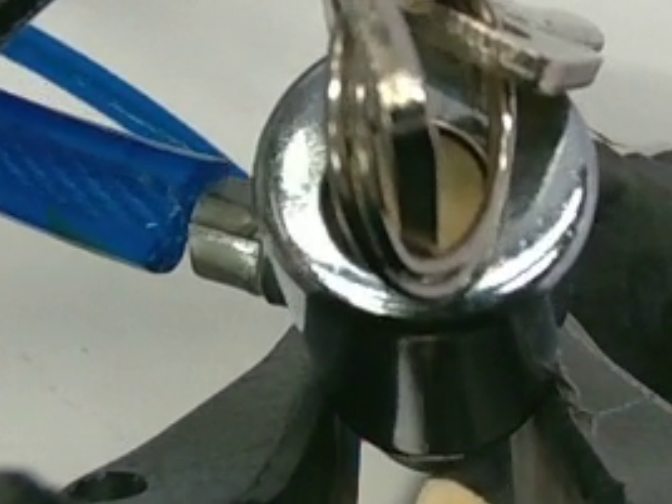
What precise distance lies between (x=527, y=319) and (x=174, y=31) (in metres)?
0.392

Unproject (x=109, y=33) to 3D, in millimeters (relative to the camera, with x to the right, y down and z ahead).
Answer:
(-100, -97, 444)

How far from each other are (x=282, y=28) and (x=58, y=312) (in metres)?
0.167

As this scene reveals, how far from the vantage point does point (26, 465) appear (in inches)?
17.45

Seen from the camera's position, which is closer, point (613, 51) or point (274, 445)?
point (274, 445)

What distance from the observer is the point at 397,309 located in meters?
0.084

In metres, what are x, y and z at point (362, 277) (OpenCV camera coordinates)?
(0.002, 0.002, 0.082)

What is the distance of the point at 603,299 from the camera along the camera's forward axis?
1.399ft

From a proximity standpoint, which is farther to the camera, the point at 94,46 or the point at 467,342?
the point at 94,46

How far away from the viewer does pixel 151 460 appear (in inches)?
3.35

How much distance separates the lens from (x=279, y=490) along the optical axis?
0.074m

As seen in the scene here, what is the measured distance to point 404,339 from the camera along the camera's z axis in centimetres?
8.8

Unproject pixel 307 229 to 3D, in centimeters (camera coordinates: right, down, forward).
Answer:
(-0.2, -0.2, 8.3)

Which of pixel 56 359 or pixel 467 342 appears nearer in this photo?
pixel 467 342

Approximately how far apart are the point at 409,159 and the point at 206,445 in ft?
0.102

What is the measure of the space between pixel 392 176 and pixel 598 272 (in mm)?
369

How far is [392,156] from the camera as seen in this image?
0.077 m

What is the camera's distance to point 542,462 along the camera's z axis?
9.9 cm

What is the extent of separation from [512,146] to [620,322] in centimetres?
35.9

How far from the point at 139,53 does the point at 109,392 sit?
0.152m

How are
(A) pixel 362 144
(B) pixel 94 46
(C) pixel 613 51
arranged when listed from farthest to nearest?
1. (C) pixel 613 51
2. (B) pixel 94 46
3. (A) pixel 362 144

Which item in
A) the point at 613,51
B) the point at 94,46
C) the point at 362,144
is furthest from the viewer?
the point at 613,51

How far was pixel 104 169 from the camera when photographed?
109 mm
